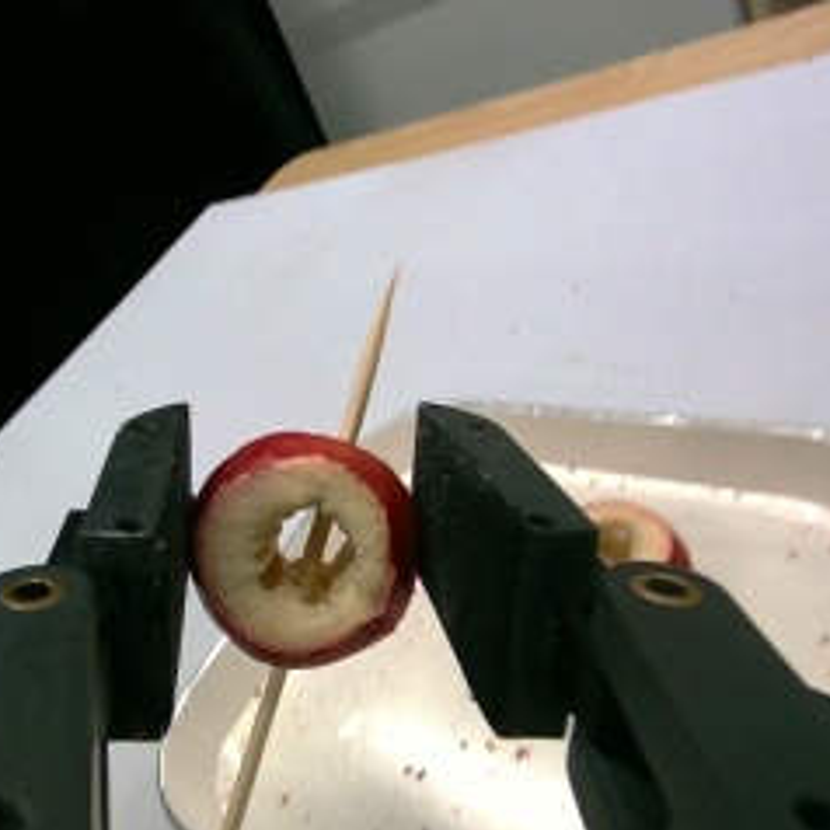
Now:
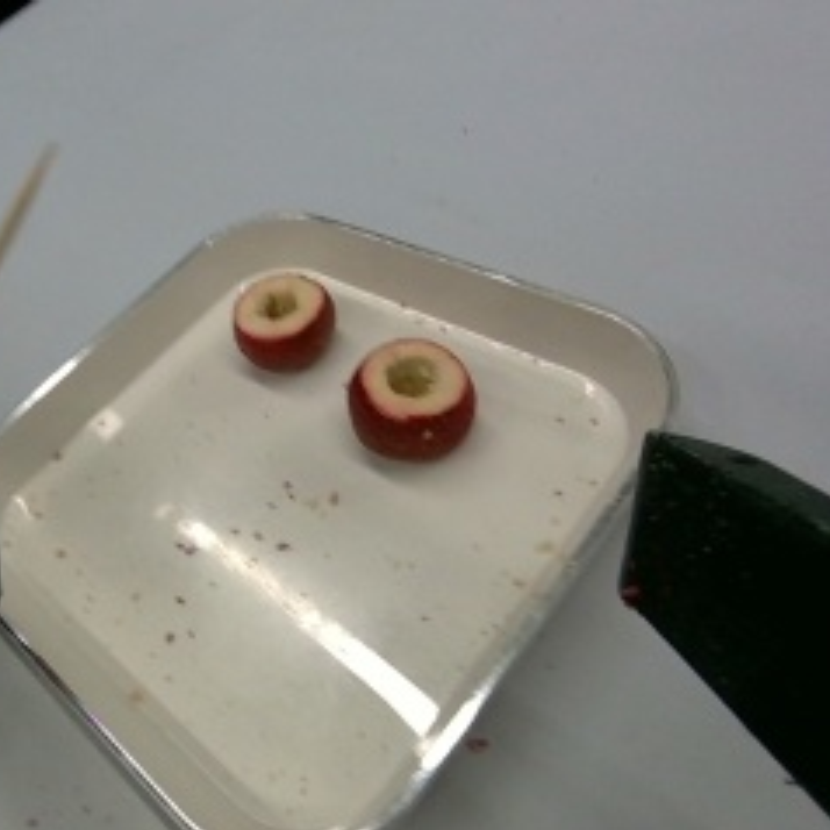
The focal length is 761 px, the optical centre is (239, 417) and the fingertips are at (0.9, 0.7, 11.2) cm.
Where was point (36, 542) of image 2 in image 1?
[256, 790]
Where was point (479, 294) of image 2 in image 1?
[650, 442]
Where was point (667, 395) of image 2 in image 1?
out of view
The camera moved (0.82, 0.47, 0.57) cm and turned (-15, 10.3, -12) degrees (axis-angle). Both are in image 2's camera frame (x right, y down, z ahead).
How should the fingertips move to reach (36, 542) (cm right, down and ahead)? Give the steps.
In image 1: (256, 790)
Lens distortion: small
Without the rotation = (256, 790) rotated by (15, -10.3, 12) degrees = (70, 554)
Disparity in x = 70 - 36 = 34 px
Pixels from centre = 70 - 239 = -169 px
Depth = (focal length * move right - pixels from centre * move ahead) / disparity = (761 * 0.82 - (-169) * 0.57) / 34 = (624.02 - (-96.33)) / 34 = 720.35 / 34 = 21.2 cm
Right of the camera = (x - centre x) * depth / focal length = (36 - 239) * 21.2 / 761 = -5.7 cm
Down from the camera = (y - centre y) * depth / focal length = (542 - 417) * 21.2 / 761 = 3.5 cm
Offset = (right, down, depth) - fingertips = (-5.7, 3.5, 21.2) - (0.9, 0.7, 11.2) = (-6.6, 2.8, 10.0) cm
Would closing now pinch that exact spot? no
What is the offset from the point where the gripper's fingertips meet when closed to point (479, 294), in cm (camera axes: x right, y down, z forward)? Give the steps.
In image 1: (650, 442)
Lens distortion: small, but the shift is too small to rely on once the turn is undone
Depth by eye: about 20.7 cm
Right of the camera = (x - centre x) * depth / focal length = (479 - 239) * 20.7 / 761 = 6.5 cm
Down from the camera = (y - centre y) * depth / focal length = (294 - 417) * 20.7 / 761 = -3.3 cm
Offset = (right, down, depth) - fingertips = (6.5, -3.3, 20.7) - (0.9, 0.7, 11.2) = (5.6, -4.0, 9.5) cm
Would closing now pinch that exact spot? no
